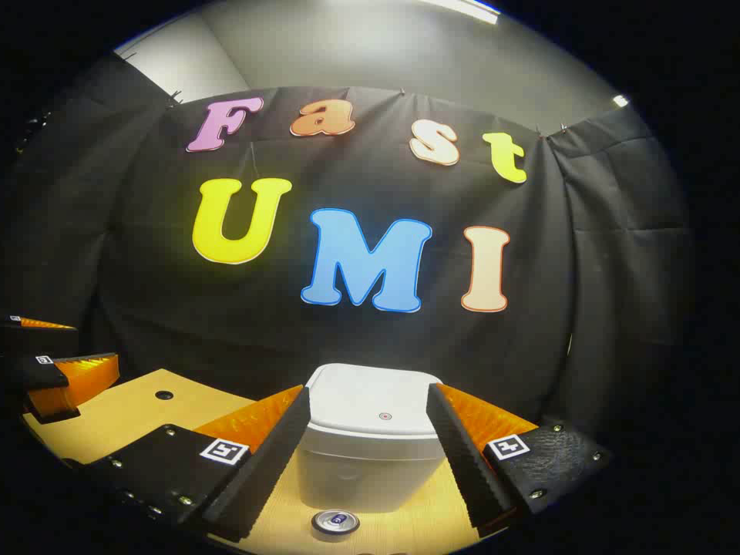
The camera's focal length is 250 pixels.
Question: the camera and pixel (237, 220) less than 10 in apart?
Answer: no

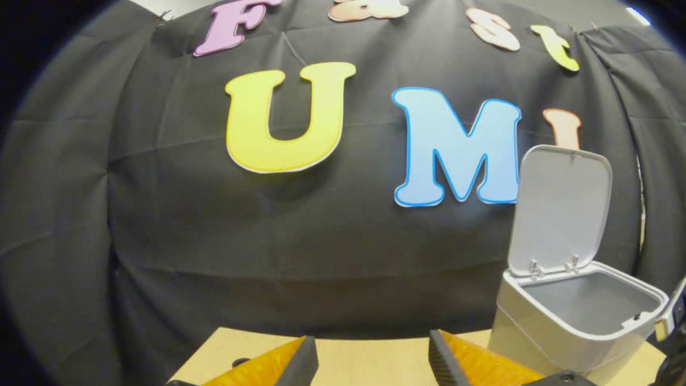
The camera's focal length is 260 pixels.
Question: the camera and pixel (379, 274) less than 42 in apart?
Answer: yes

